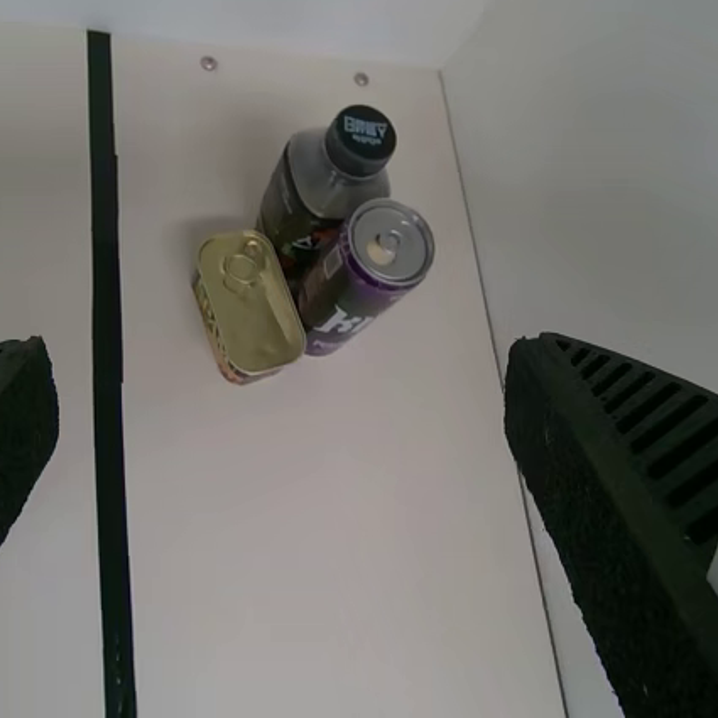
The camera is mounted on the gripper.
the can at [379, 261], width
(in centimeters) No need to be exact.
5
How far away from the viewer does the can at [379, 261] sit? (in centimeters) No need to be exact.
38
